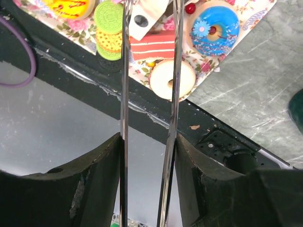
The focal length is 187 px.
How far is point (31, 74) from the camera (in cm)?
32.2
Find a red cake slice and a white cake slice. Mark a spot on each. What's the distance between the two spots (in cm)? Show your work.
Red cake slice: pixel (151, 45), depth ≈ 25.8 cm
White cake slice: pixel (144, 19), depth ≈ 21.3 cm
Difference across the image ≈ 1.7 cm
Depth difference = 25.8 - 21.3 = 4.5 cm
Straight-line distance = sqrt(difference across the image^2 + depth difference^2) = sqrt(1.7^2 + 4.5^2) = 4.8 cm
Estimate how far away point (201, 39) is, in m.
0.240
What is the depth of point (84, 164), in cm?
8.3
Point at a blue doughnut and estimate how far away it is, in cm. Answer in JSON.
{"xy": [215, 28], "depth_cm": 25.1}
